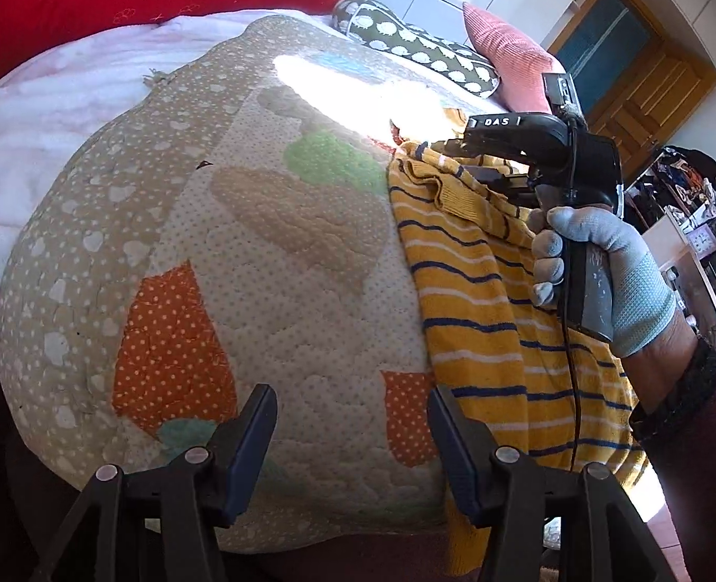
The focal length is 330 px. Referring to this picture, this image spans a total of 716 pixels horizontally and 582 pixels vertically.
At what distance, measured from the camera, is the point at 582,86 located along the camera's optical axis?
2.148 m

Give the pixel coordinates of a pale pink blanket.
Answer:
(0,172)

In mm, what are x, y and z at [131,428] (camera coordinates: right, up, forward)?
(-102, -61, 111)

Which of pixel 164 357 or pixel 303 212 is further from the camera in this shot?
pixel 303 212

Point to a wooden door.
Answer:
(640, 72)

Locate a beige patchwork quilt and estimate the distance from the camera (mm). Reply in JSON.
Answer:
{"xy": [259, 245], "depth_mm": 169}

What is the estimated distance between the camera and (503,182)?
0.951 ft

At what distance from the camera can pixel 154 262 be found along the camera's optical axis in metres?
0.138

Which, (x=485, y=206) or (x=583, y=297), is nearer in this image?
(x=583, y=297)

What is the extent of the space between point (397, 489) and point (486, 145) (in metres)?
0.263

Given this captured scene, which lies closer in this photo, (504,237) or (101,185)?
(101,185)

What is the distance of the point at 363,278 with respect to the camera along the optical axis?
18.9 centimetres

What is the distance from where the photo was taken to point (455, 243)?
9.18 inches

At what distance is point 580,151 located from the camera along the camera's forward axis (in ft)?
0.571

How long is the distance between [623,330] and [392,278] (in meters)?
0.162

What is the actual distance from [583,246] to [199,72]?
0.395 metres

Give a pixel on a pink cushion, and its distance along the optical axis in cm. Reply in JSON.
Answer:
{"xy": [507, 56], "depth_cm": 53.5}

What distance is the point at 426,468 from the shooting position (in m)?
0.158

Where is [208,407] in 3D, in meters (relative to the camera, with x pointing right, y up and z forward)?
(-0.067, -0.052, 0.128)

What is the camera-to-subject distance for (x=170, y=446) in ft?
0.377

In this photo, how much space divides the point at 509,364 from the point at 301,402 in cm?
12.4
